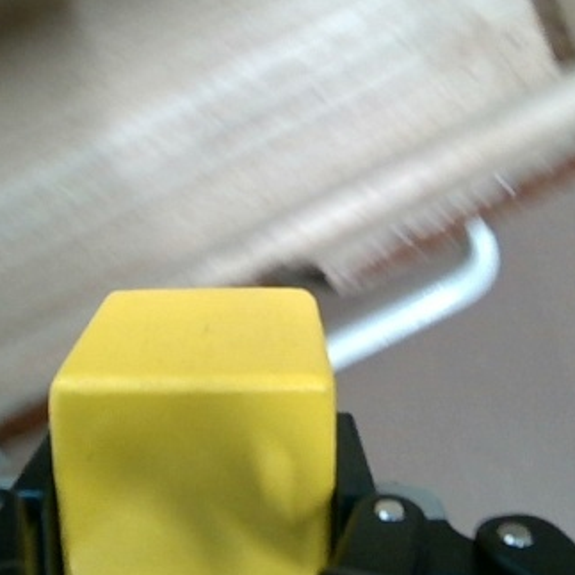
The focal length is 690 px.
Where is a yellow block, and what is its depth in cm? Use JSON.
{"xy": [194, 396], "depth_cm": 12.0}
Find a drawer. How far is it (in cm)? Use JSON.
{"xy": [337, 52], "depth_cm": 26.1}
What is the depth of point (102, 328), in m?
0.144
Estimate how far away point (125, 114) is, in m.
0.257
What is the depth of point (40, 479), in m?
0.127
